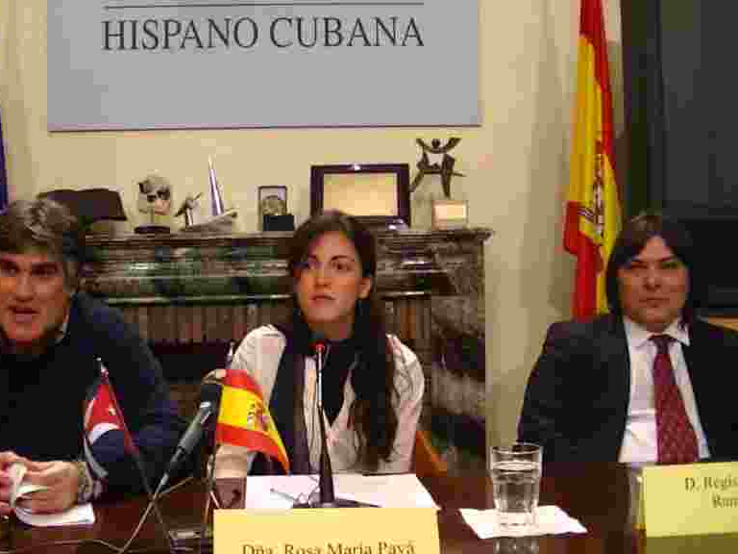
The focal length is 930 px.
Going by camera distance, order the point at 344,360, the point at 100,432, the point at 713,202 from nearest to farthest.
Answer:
1. the point at 100,432
2. the point at 344,360
3. the point at 713,202

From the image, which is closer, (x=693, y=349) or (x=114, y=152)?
(x=693, y=349)

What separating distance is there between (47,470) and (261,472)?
1.81ft

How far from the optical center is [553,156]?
153 inches

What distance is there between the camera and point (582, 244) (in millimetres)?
3508

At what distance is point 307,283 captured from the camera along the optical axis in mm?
2181

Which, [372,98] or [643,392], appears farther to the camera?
[372,98]

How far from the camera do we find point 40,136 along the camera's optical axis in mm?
3713

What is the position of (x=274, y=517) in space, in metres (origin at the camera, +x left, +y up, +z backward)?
(0.11, -0.28, -1.06)

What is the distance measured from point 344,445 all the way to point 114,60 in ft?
7.60

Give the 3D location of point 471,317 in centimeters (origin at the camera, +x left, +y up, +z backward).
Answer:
(-39, -16, -357)

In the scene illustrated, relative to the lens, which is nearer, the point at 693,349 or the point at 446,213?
the point at 693,349

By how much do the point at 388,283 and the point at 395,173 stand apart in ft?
1.43

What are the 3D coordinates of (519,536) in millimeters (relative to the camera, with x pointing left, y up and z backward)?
(-205, -354, -1280)

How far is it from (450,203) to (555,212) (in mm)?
548

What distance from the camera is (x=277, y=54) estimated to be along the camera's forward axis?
148 inches

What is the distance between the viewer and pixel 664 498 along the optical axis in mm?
1257

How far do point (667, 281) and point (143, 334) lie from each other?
1.99m

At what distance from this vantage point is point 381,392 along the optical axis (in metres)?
2.05

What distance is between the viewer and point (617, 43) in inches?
153

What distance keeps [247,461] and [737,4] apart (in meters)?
2.54

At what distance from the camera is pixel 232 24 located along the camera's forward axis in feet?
12.3

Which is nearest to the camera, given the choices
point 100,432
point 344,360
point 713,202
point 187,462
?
point 100,432
